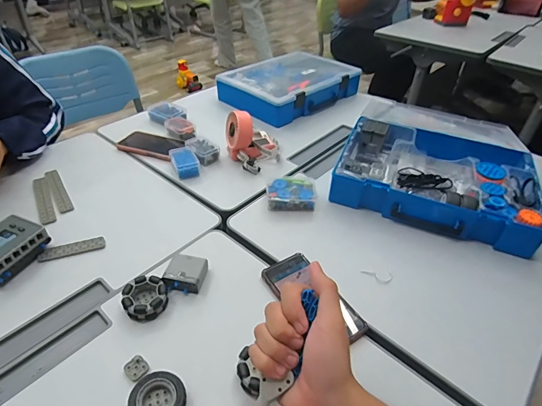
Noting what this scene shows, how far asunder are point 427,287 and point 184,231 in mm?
411

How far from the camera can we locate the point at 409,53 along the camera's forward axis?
1.64 metres

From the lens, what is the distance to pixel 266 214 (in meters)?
0.68

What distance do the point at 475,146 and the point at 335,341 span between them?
2.155 feet

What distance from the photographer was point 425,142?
2.736 ft

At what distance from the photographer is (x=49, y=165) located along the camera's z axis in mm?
775

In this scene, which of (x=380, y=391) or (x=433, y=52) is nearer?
(x=380, y=391)

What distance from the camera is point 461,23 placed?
1.80 m

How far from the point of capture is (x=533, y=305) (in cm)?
56.2

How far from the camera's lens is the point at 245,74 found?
105.6cm

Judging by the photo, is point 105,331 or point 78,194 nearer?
point 105,331

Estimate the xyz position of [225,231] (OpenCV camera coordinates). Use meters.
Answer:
(-0.079, 0.050, 0.637)

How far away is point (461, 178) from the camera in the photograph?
30.94 inches

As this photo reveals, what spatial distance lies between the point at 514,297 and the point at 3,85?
1.06 meters

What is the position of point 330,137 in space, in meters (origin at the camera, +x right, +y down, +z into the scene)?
(0.158, -0.175, 0.977)

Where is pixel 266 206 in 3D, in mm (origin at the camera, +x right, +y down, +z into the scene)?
(-9, 6, 696)

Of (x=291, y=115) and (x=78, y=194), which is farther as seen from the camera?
(x=291, y=115)

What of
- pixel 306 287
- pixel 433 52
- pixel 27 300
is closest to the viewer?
pixel 306 287

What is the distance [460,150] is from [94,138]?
84.6 centimetres

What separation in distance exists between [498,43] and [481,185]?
49.21 inches

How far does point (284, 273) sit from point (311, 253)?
0.220ft

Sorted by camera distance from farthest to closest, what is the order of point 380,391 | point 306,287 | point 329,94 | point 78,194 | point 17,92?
1. point 329,94
2. point 17,92
3. point 78,194
4. point 380,391
5. point 306,287

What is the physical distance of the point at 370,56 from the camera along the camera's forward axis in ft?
6.50
